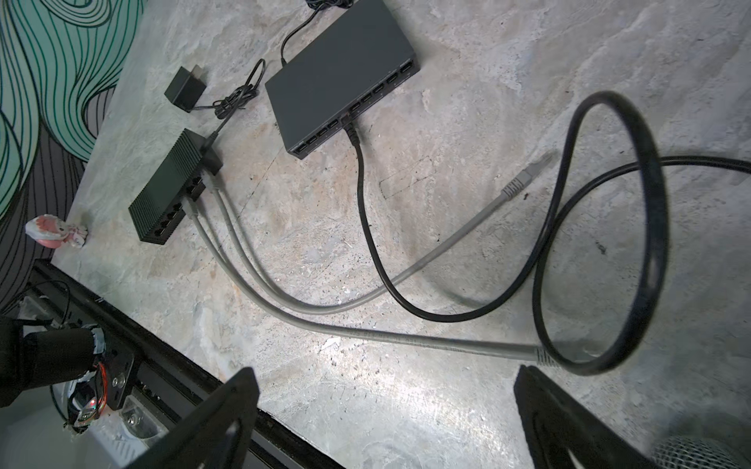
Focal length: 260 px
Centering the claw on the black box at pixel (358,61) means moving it twenty-five millimetres left and one hundred ten millimetres up.
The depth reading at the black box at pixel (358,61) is two hundred sixty-seven millimetres.
